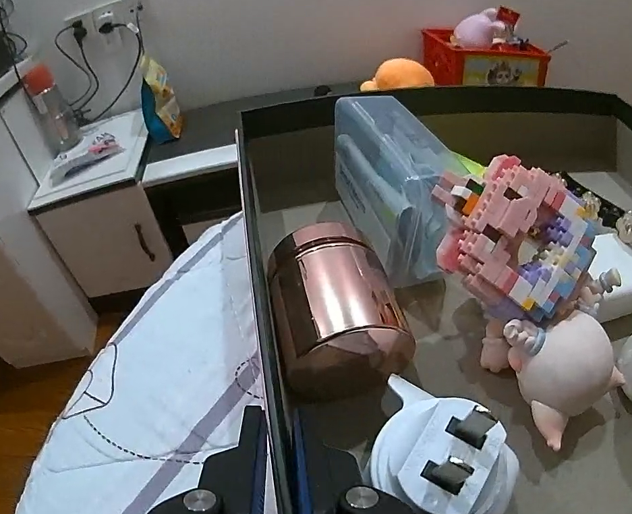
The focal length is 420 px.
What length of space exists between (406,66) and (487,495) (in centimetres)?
97.8

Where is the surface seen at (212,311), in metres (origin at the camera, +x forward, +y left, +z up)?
(0.192, 0.049, -0.026)

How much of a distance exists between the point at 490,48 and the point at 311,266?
110.0 centimetres

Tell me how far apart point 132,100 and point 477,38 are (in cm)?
97.2

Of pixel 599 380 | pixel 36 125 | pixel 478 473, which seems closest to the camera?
pixel 478 473

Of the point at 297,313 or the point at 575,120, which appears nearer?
the point at 297,313

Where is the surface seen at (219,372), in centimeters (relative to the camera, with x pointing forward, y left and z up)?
(16.8, 4.1, -4.9)

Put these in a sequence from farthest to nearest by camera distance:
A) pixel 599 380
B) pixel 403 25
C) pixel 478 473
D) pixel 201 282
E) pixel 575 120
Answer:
1. pixel 403 25
2. pixel 575 120
3. pixel 201 282
4. pixel 599 380
5. pixel 478 473

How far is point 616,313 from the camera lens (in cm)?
15.7

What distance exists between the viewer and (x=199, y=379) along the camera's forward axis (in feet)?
0.54

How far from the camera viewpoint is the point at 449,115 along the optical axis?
0.23 m

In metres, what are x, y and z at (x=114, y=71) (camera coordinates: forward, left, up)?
(0.982, 0.541, 0.540)

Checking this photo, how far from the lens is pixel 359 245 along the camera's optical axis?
156 mm

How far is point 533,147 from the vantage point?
25.0 centimetres

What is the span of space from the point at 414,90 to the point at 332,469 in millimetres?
210

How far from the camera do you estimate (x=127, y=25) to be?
0.91 meters

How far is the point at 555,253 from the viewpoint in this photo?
12.5 cm

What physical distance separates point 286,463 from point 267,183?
173mm

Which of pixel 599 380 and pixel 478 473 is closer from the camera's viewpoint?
pixel 478 473

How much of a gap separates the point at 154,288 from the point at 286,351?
11.1cm

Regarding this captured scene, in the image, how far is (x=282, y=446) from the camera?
0.302 feet

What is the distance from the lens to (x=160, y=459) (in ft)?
0.46
